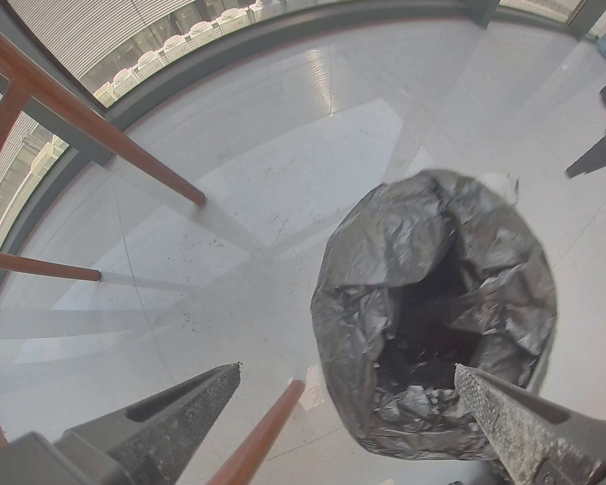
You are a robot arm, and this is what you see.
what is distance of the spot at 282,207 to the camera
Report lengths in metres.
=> Around 0.410 m.
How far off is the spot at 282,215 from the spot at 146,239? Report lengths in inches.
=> Around 11.2 in.
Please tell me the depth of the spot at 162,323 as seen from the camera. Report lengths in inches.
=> Around 15.2 in.
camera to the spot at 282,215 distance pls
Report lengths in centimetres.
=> Around 40.7 cm.
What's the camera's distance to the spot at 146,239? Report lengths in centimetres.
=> Around 42.5 cm.
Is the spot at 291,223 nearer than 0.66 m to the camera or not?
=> Yep.
